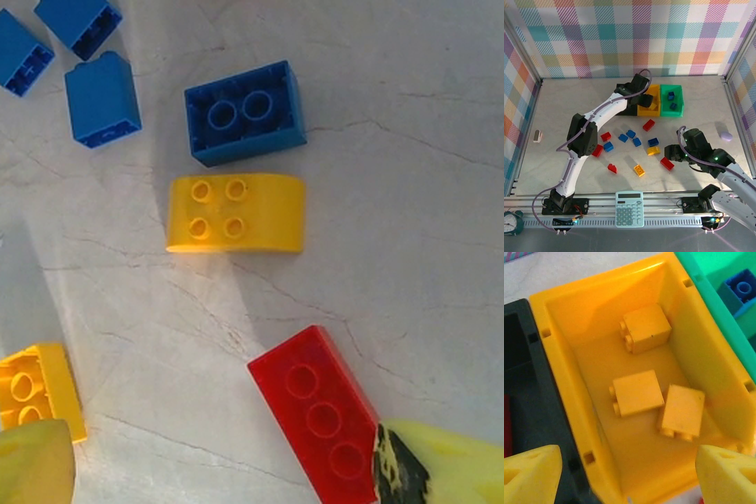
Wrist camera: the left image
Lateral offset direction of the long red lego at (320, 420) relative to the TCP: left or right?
right
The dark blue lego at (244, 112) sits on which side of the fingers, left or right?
right
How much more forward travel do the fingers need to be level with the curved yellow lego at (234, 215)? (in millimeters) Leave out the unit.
143
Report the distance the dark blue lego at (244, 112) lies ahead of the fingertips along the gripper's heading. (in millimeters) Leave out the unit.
165
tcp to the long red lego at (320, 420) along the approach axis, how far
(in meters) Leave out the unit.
0.084
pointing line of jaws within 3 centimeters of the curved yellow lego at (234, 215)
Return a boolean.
true
